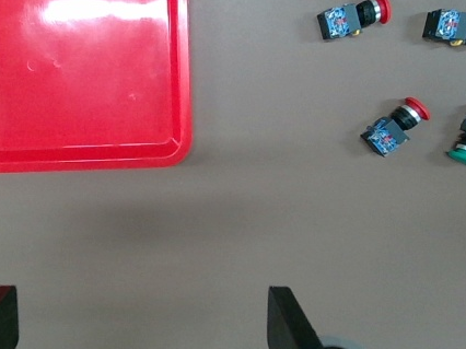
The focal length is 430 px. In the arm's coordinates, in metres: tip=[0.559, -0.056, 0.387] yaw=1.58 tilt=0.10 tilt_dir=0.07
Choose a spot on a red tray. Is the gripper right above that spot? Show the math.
Red tray: at (53, 54)
Where the gripper would land: (160, 127)
Error right in the image ≈ -0.133 m
Error up in the image ≈ 0.096 m
Image right, in the arm's axes = (cos(yaw), sin(yaw)) = (cos(1.58), sin(1.58)) = (-0.009, 1.000)
Image up, in the arm's axes = (-sin(yaw), cos(yaw)) = (-1.000, -0.009)
Move = error right × image right + error up × image up = -0.133 × (-0.009, 1.000) + 0.096 × (-1.000, -0.009) = (-0.095, -0.134) m
New position = tip + move = (0.559, -0.056) + (-0.095, -0.134) = (0.464, -0.190) m
Distance to move = √((-0.095)² + (-0.134)²) = 0.164 m
Lined up (within 0.02 m)? 0.164 ≥ 0.02, so no
